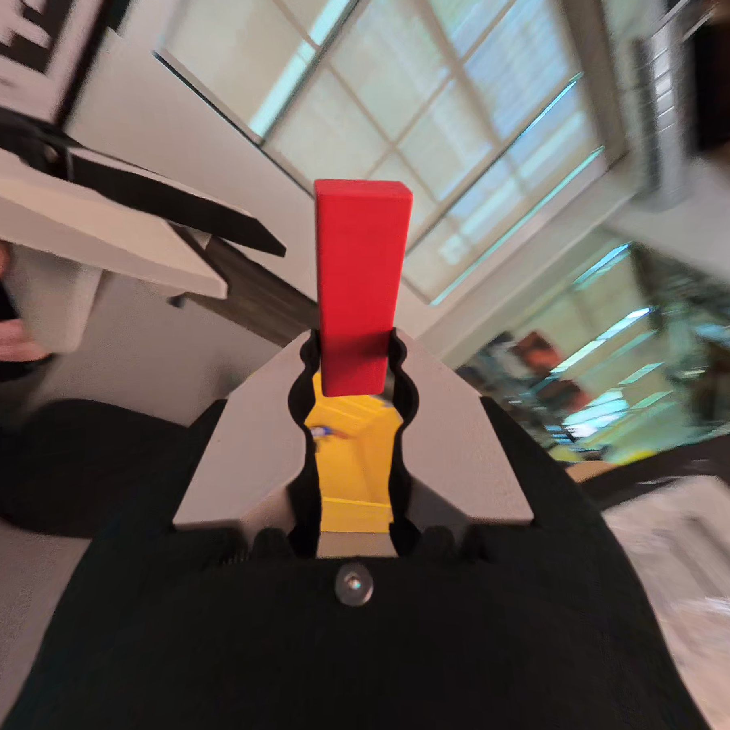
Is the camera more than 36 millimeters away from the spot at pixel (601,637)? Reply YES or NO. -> YES.
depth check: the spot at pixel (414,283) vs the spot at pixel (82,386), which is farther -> The spot at pixel (414,283).
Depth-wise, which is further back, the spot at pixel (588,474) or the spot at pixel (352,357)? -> The spot at pixel (588,474).
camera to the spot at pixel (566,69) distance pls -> 2525 millimeters.
